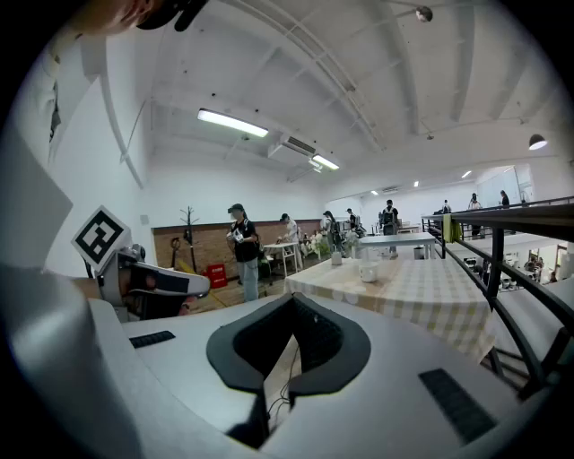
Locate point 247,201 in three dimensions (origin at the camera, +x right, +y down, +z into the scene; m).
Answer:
(-0.808, -0.514, 2.414)

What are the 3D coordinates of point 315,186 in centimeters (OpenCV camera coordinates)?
(72.6, -126.0, 382.2)

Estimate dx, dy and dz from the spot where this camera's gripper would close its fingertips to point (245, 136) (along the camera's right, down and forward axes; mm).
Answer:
(-570, -1229, 1370)

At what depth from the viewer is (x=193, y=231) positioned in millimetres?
1799

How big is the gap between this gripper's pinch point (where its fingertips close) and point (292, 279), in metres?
0.497

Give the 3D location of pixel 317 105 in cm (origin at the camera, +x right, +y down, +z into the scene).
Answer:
(37.5, -169.6, 144.6)

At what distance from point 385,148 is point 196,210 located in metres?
3.938

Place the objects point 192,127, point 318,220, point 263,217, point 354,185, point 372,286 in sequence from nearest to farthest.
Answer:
point 372,286, point 192,127, point 263,217, point 354,185, point 318,220

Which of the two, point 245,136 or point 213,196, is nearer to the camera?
point 245,136

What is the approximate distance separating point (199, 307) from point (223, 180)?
1.962 meters

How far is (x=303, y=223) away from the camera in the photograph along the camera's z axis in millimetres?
3505

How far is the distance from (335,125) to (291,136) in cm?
92.3

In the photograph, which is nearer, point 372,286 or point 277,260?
point 372,286

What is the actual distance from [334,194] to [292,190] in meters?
1.297

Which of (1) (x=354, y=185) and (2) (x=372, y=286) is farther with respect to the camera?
(1) (x=354, y=185)

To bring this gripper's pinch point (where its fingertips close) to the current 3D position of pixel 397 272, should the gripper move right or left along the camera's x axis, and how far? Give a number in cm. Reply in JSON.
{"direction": "right", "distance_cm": 42.7}

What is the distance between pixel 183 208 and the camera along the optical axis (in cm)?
171.1

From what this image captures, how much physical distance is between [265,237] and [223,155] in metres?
1.709

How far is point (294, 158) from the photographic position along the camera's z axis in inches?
81.83

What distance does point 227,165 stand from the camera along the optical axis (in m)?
2.166

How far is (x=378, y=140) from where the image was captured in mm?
2217

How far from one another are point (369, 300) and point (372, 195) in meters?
4.680

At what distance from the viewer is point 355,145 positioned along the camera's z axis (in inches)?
97.47

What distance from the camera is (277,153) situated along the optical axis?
1.880 metres

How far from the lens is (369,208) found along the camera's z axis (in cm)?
414.7

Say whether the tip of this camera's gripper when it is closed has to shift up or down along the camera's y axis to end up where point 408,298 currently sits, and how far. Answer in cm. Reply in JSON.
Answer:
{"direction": "down", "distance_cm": 12.8}

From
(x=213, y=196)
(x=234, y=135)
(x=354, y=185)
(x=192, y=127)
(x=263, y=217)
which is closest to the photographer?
(x=192, y=127)
